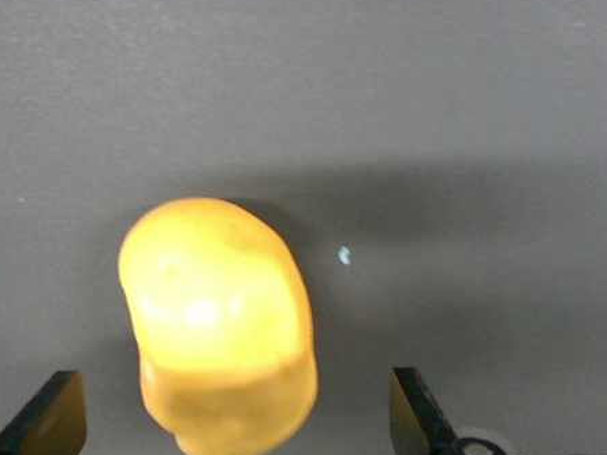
Seen from the camera, the potato at (219, 329) lies at a depth of 158 mm.
From the lens, pixel (85, 155) is about 196 mm away.
The scene depth at pixel (101, 92) is 192 mm.
Pixel (498, 47) sits 200 mm from the camera.
The distance from the potato at (219, 329) to pixel (101, 92) is 101 mm.
The distance between the lens and pixel (97, 115) is 194 mm.
Measured from the camera, pixel (37, 353) is 212 mm away.
